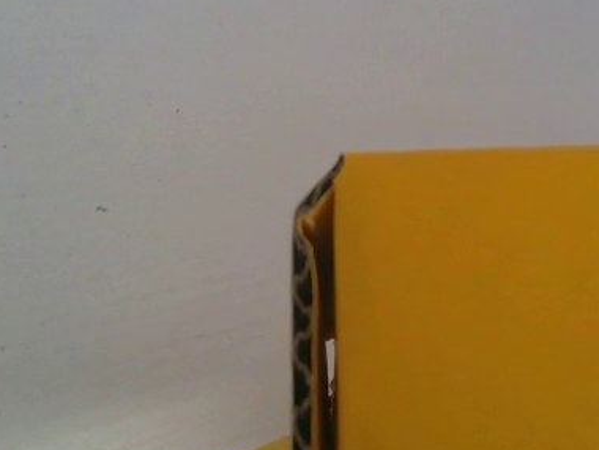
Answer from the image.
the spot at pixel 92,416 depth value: 15 centimetres.
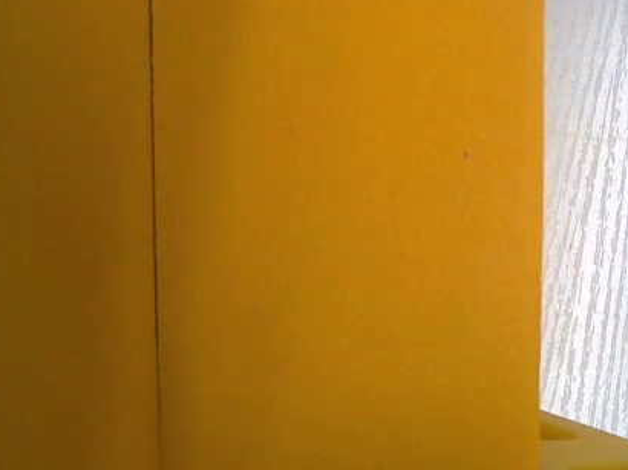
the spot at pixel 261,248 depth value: 6 centimetres.
